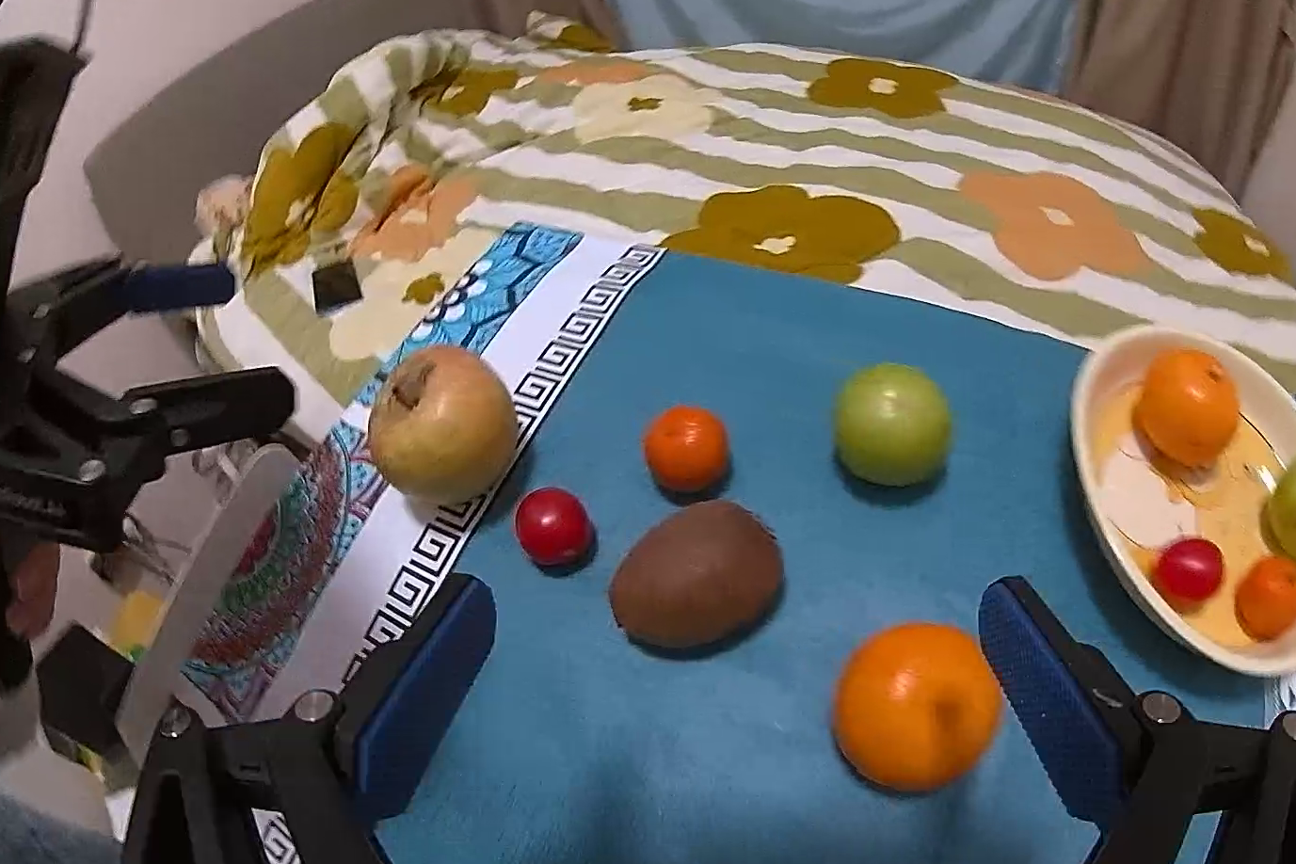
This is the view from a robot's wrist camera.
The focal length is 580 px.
In terms of actual size, which is smaller: the kiwi or the cherry tomato at x=551, y=521? Answer: the cherry tomato
Answer down or up: on screen, which way is the orange at x=917, y=696 from the cherry tomato at x=551, y=521? Answer: down
Pretend the robot grabs the orange at x=917, y=696 and brings it to the kiwi. Does the gripper carry it left or right in the frame? Answer: left
is the orange at x=917, y=696 left or right of the cherry tomato at x=551, y=521 in this picture? Answer: right
